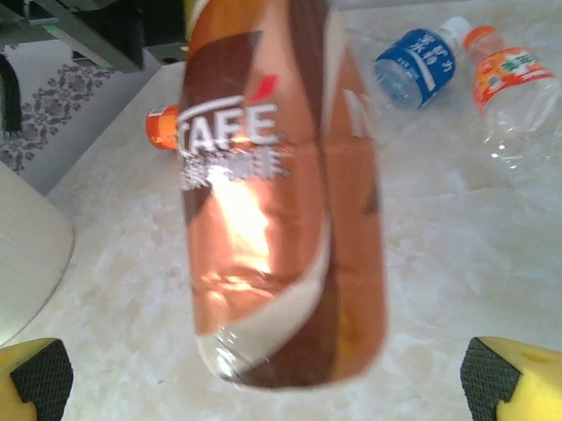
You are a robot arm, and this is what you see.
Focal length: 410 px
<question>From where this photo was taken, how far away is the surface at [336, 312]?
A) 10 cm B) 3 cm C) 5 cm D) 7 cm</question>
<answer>A</answer>
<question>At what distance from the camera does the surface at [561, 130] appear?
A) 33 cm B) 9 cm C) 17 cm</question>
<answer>A</answer>
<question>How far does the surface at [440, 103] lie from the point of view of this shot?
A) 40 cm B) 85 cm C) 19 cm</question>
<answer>A</answer>
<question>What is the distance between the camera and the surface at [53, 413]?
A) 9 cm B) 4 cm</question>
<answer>A</answer>
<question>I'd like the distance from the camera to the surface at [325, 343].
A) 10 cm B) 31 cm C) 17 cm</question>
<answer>A</answer>
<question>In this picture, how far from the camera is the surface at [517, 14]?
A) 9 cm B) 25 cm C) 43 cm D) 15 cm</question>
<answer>C</answer>
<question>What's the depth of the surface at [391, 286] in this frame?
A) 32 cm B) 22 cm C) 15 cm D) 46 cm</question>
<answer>A</answer>
